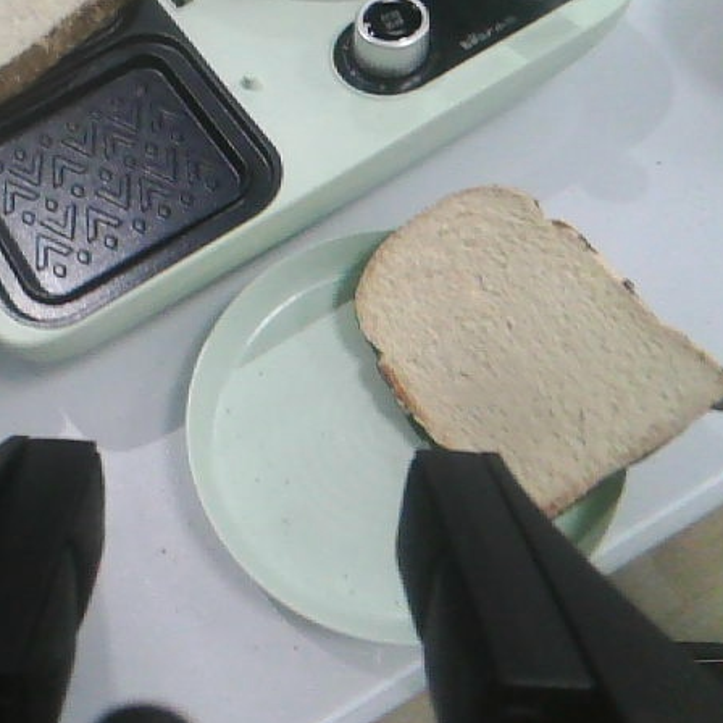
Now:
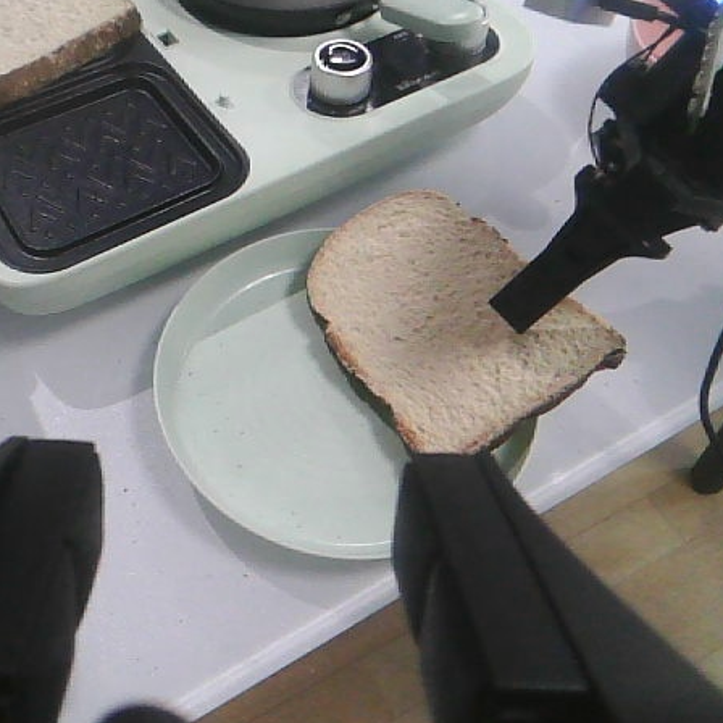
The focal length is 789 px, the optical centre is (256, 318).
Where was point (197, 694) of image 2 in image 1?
out of view
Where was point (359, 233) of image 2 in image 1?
[415, 241]
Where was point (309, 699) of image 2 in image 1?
hidden
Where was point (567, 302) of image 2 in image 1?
[669, 333]
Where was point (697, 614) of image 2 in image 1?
out of view
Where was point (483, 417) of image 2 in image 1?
[563, 475]
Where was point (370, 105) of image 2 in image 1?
[428, 74]
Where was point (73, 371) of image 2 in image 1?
[102, 411]
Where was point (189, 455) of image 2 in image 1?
[231, 516]
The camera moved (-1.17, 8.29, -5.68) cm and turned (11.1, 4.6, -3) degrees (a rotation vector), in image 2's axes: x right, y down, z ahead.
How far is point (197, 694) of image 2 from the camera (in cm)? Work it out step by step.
Match in image 1: out of view, so can't triangulate
Depth ≈ 32.3 cm
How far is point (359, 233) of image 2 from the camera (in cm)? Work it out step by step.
Match in image 1: (415, 241)
Lens distortion: small
Corrected for the turn = (415, 241) rotated by (-11.1, -4.6, 3) degrees = (350, 401)
Shift in y = 401 - 233 = 168 px
Pixels from centre = 401 - 318 = 83 px
Depth = (focal length * move down - pixels from centre * move ahead) / shift = (789 * 8.29 - 83 * (-5.68)) / 168 = (6540.81 - (-471.44)) / 168 = 7012.25 / 168 = 41.7 cm
